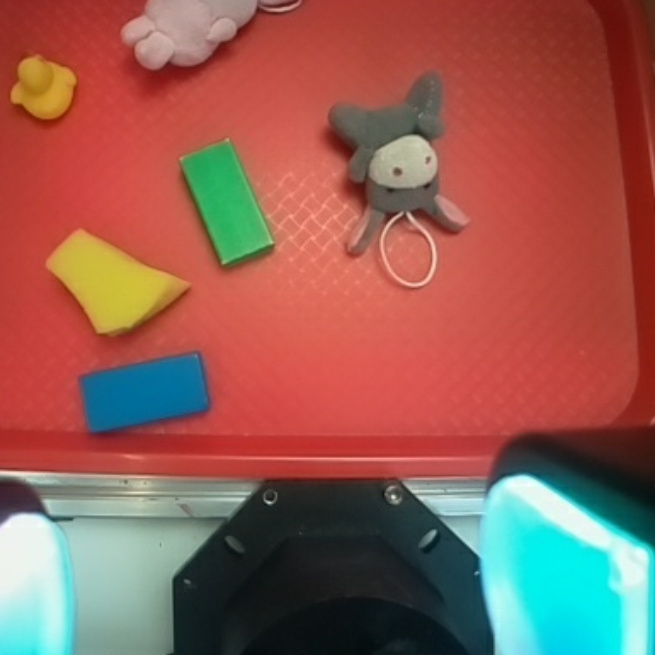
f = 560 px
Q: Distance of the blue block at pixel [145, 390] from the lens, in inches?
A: 10.7 inches
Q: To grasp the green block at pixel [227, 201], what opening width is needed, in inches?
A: 1.1 inches
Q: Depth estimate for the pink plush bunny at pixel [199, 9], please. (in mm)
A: 279 millimetres
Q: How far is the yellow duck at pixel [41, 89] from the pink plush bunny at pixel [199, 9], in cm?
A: 9.2 centimetres
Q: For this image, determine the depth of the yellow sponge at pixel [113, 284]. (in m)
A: 0.263 metres
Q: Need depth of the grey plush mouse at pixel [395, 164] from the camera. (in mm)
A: 262 millimetres
